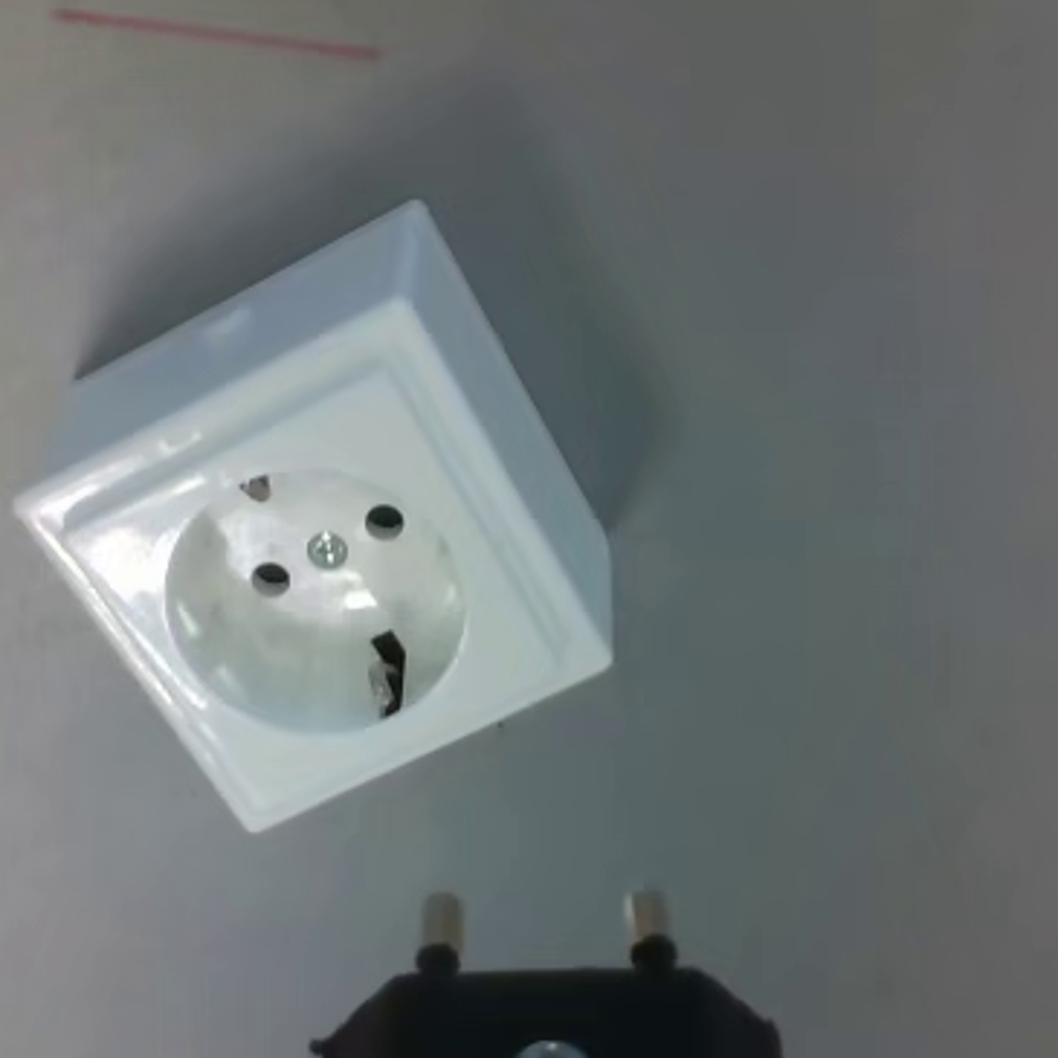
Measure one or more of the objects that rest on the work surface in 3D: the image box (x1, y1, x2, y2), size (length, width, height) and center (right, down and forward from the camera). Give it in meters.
- white power socket: [17, 203, 612, 829]; [0.061, 0.061, 0.052]; [-0.028, -0.004, 0.258] m

